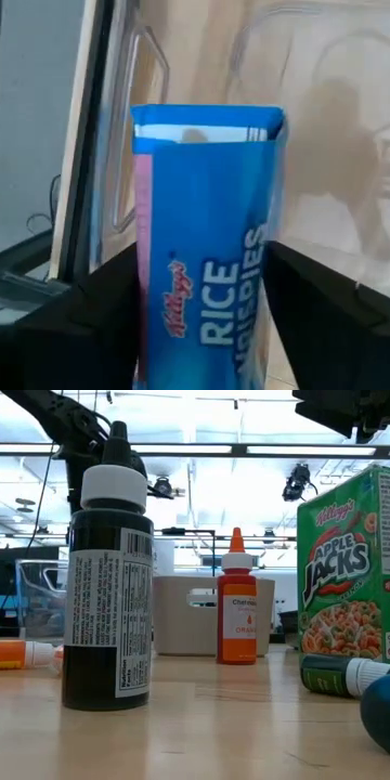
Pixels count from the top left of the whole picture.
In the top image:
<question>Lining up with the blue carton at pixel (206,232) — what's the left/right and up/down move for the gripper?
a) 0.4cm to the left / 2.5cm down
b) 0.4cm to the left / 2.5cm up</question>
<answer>b) 0.4cm to the left / 2.5cm up</answer>
